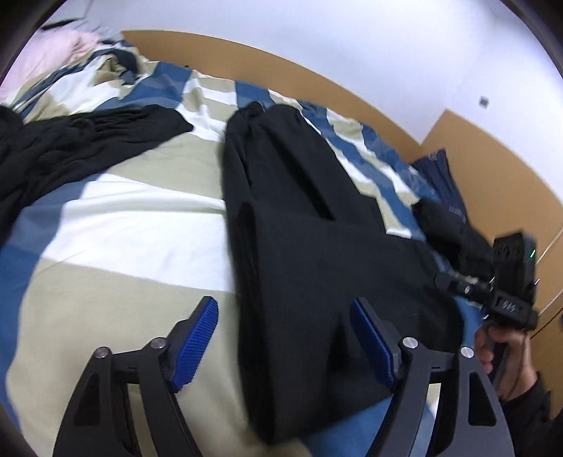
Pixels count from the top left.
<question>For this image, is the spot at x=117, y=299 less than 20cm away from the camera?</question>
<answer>yes</answer>
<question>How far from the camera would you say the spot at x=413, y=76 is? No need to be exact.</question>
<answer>76cm</answer>
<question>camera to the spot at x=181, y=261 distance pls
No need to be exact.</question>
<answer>15cm</answer>
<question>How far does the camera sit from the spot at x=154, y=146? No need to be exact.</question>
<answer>23cm</answer>
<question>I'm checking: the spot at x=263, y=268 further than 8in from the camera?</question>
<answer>no</answer>
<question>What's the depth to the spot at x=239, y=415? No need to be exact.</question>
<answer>9cm</answer>
